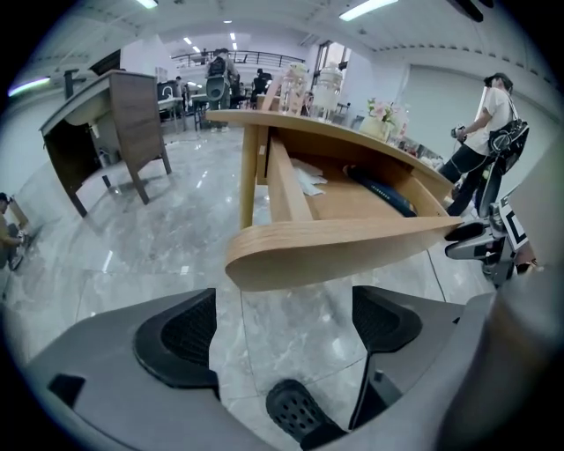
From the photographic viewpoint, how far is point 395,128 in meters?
0.423

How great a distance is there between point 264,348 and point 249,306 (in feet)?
0.437

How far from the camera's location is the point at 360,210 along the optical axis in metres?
0.215

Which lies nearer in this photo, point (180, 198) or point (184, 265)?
point (184, 265)

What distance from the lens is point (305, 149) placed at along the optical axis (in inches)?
12.02

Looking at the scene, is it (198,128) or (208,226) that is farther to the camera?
(198,128)

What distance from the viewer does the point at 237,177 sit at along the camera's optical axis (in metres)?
0.906

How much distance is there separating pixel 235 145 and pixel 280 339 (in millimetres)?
1876

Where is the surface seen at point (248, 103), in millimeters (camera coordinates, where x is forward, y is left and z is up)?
(2795, 1003, 3247)

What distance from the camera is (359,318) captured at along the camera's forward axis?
0.315 feet

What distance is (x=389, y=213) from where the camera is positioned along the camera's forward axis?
230 millimetres

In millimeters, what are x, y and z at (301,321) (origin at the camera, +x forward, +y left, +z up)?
(361, -50, -301)

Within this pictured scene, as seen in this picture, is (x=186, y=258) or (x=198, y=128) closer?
(x=186, y=258)

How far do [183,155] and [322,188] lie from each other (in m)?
1.645

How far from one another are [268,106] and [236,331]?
2.610 ft

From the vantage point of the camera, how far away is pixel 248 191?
0.280 metres

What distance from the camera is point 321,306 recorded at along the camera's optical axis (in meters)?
0.400

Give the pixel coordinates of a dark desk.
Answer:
(106,122)
